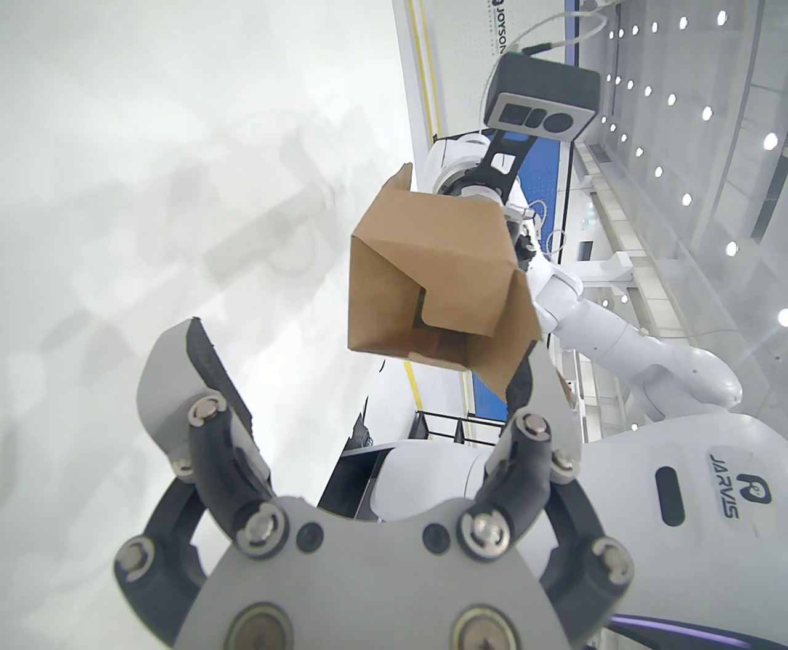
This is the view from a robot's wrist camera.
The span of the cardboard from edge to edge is 9.1 centimeters.
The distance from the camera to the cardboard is 15.1 centimeters.
